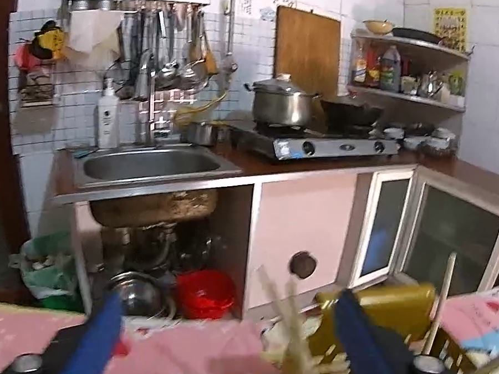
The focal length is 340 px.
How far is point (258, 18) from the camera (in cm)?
145.4
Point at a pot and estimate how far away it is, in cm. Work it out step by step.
Location: (280, 104)
Edge pixels: (253, 100), (313, 100)
Span in pixels = 313 - 253 = 60 px
True span ≈ 23.5 cm
Distance = focal length × true span / span in pixels = 340 × 23.5 / 60 = 133.2 cm
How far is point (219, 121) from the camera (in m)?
1.50
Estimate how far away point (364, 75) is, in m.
1.76
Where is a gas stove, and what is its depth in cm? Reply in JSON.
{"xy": [280, 144], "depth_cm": 116.7}
